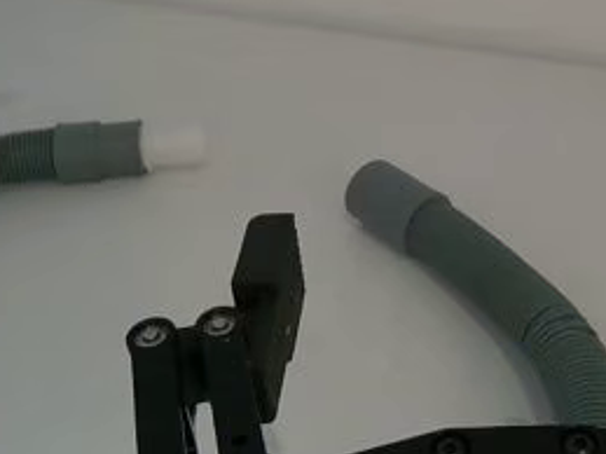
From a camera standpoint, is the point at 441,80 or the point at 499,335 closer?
the point at 499,335

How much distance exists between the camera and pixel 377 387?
0.305m

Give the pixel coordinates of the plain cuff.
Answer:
[384,197]

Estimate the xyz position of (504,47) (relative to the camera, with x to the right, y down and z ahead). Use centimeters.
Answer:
(10.7, -9.6, 47.8)

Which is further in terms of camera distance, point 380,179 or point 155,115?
point 155,115

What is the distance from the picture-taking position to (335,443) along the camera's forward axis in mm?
292

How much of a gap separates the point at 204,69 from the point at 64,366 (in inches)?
8.53

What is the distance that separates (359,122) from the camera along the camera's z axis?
1.428ft

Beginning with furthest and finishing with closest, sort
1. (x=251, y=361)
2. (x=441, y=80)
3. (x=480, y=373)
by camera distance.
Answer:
1. (x=441, y=80)
2. (x=480, y=373)
3. (x=251, y=361)

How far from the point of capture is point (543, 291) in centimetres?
29.5

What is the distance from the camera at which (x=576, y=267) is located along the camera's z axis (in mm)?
335

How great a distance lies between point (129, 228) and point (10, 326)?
6.2 centimetres

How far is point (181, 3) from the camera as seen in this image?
1.877 ft

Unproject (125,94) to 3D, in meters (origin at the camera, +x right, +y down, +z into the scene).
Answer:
(-0.089, -0.068, 0.486)

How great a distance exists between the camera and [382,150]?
41.4 cm

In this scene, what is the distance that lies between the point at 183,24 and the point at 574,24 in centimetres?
23.0

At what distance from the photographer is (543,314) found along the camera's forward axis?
0.286 m

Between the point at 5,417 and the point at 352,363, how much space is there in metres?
0.106
